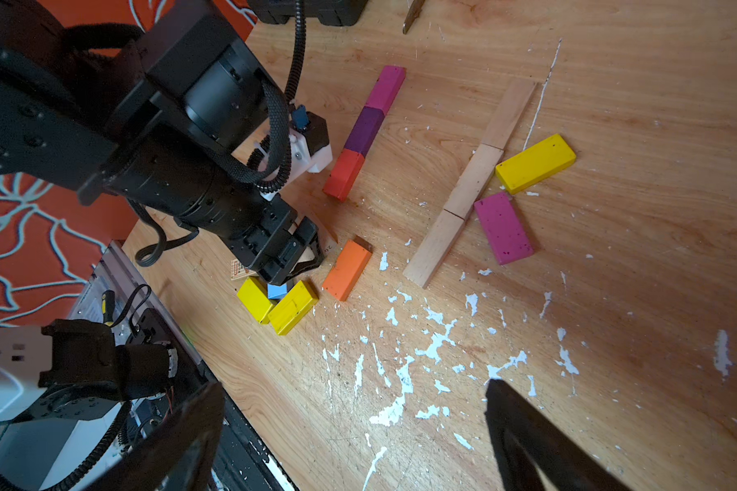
### left or right of the jaws: the yellow plank at [536, 163]
Right

### State the up/down offset of the yellow plank at [536, 163] from the gripper's pointing line in the tool frame. Answer in millimetres.
Up: 32 mm

### How much does the wrist need to advance for the fingertips to be even with the yellow plank at [536, 163] in millimetres?
203 mm

